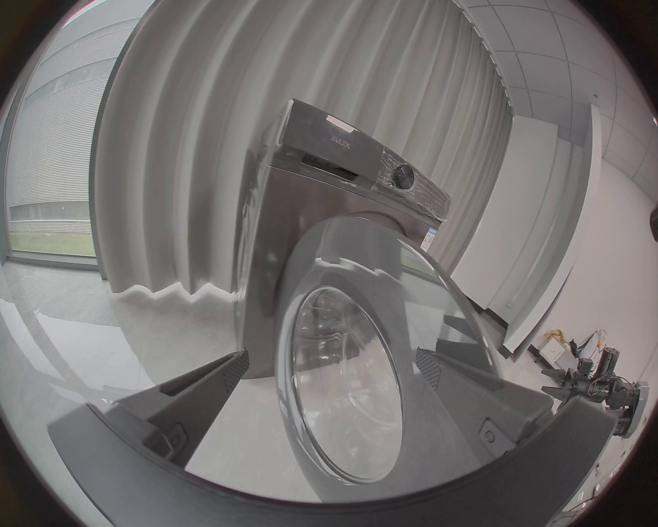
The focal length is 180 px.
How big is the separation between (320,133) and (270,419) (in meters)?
0.81

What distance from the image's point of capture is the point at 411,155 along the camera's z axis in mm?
959

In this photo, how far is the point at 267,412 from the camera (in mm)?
488

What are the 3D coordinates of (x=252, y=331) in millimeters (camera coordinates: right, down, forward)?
(-202, 184, 439)

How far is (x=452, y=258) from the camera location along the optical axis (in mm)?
2057

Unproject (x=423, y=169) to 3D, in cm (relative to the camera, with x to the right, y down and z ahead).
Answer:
(66.1, -65.0, 105.3)

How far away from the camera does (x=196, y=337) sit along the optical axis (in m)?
0.63

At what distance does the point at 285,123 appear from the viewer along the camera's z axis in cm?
23.5

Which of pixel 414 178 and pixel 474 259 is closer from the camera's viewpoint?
pixel 414 178

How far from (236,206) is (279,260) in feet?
1.65

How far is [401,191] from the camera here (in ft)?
1.30

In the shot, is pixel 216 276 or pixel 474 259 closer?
pixel 216 276

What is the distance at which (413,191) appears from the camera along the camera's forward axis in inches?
16.41

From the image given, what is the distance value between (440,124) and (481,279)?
80.58 inches

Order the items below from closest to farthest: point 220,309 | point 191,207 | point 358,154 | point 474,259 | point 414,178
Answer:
point 358,154
point 414,178
point 191,207
point 220,309
point 474,259

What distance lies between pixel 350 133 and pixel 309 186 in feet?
0.42

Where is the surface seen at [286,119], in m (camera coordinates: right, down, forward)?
(-0.066, -0.230, 0.234)

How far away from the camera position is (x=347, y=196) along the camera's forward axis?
0.35 metres

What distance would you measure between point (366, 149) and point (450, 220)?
170.5 cm

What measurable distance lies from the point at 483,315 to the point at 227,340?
287.7 cm

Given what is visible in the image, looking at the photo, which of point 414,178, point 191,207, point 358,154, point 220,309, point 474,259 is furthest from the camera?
point 474,259

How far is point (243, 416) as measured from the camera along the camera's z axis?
1.461 ft
